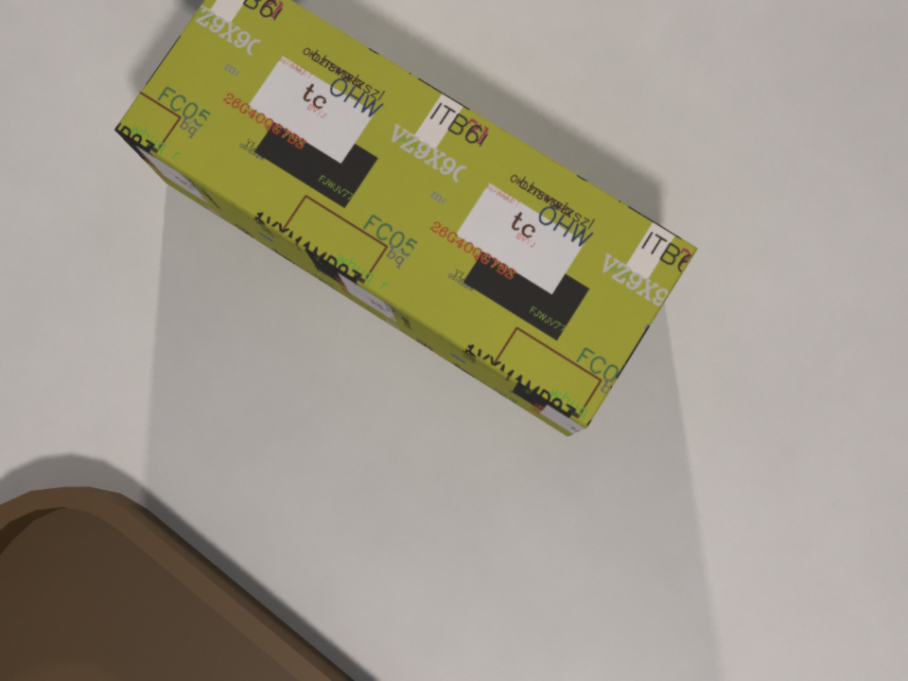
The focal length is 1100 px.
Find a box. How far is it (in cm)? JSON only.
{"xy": [407, 203], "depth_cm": 38.4}
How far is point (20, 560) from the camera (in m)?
0.435
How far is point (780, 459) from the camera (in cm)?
44.2
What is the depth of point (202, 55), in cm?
39.2
